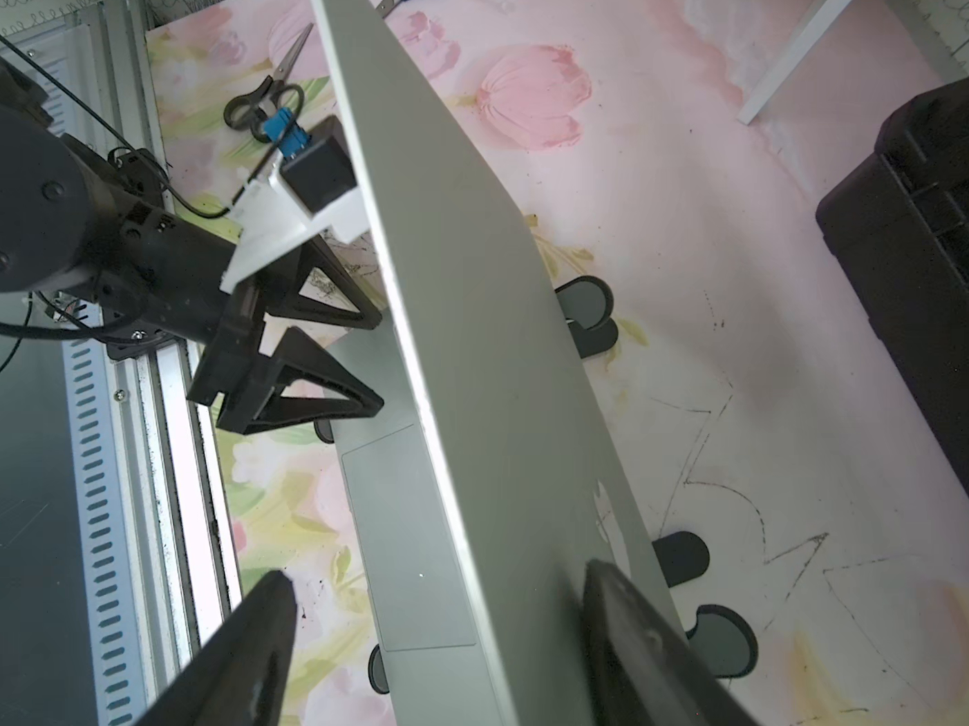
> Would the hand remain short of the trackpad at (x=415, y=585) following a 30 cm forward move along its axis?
no
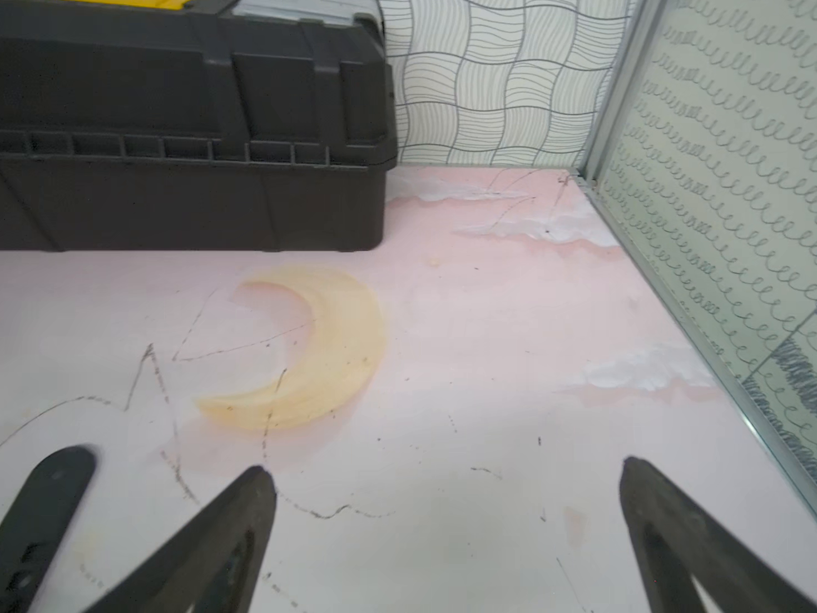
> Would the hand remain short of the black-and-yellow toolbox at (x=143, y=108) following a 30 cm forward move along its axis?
no
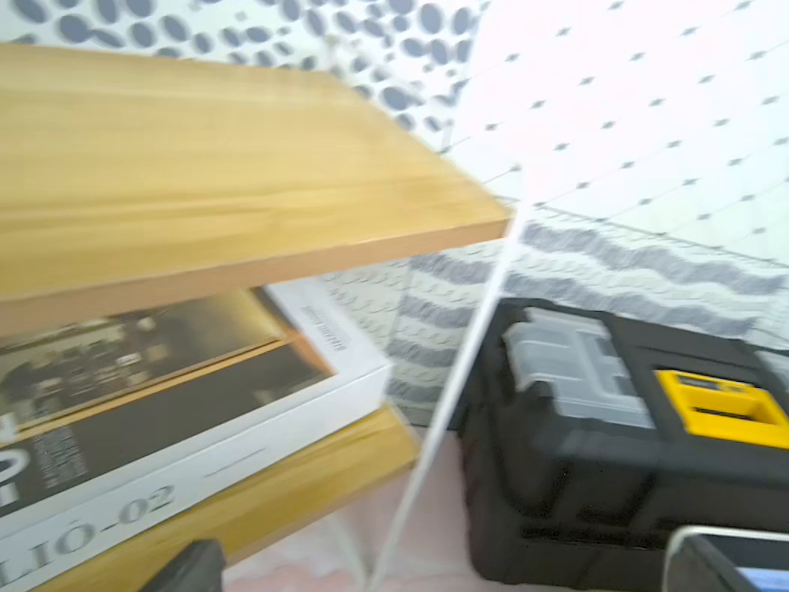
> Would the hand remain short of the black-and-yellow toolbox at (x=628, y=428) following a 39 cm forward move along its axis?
no
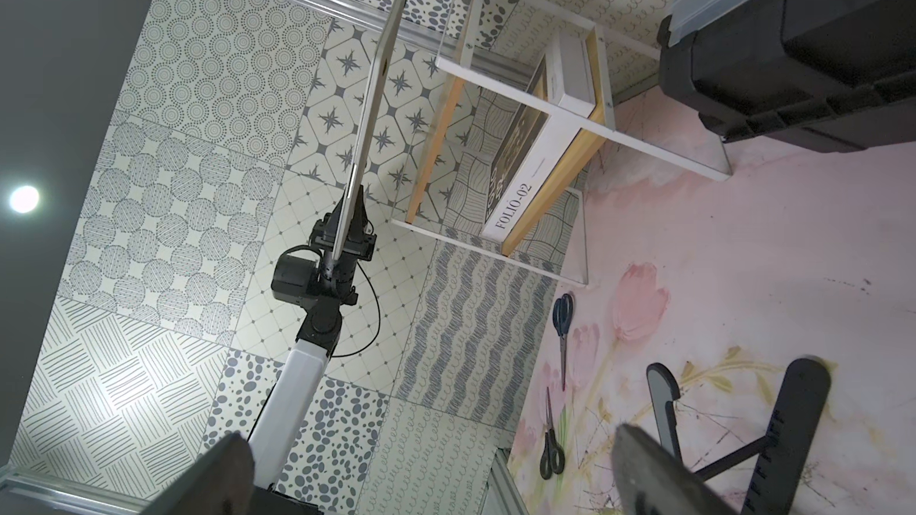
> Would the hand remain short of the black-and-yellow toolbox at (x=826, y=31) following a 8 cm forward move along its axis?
yes
